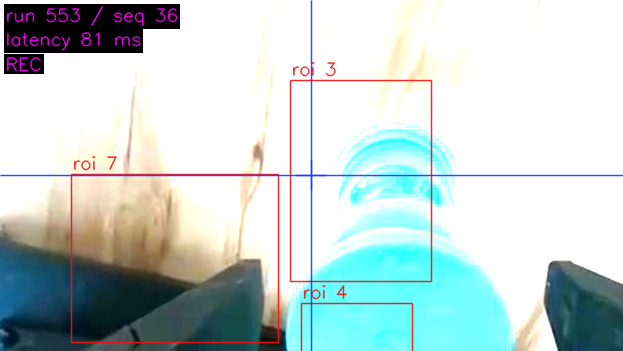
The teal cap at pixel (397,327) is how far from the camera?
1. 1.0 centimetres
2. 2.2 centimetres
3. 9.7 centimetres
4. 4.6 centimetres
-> 3.
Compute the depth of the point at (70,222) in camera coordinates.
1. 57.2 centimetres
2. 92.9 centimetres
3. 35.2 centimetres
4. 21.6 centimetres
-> 4.
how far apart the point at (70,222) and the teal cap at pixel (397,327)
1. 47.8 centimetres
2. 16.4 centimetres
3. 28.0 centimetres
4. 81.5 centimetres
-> 2.
